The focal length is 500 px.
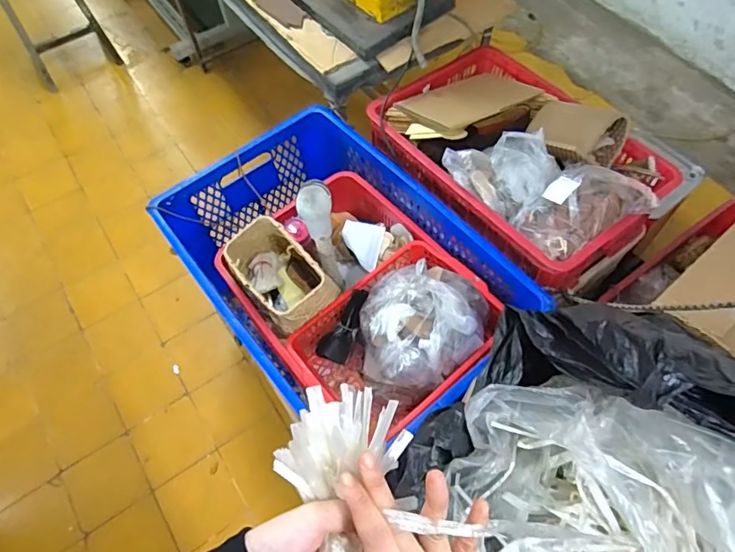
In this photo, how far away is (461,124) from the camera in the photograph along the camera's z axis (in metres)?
1.15

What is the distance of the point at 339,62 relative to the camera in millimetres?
1161

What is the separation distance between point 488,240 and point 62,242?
57.04 inches

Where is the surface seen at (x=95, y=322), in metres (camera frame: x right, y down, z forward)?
(-0.880, 0.149, 1.616)

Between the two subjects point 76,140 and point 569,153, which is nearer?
point 569,153

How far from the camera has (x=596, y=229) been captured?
979mm

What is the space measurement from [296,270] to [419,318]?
13.83 inches

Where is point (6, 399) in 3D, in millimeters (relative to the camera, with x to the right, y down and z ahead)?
(-1086, 372, 1506)

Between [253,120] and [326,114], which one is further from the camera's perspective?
[253,120]

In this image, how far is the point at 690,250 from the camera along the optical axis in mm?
1231

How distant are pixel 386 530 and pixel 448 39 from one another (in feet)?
3.67

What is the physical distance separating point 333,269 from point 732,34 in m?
1.88

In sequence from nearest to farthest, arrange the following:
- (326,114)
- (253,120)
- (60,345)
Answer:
(326,114) → (60,345) → (253,120)

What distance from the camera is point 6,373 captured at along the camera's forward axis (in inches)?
61.28

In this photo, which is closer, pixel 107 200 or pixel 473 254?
pixel 473 254

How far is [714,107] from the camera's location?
1.98m

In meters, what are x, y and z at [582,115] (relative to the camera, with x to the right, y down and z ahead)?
(0.469, -0.351, 1.094)

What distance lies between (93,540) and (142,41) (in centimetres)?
196.5

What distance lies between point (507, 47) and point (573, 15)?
50.2 cm

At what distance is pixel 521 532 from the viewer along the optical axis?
59.0 cm

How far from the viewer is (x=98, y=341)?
160.0 cm

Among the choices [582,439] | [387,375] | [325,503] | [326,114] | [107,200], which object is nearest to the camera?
[325,503]

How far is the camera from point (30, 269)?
167.8cm
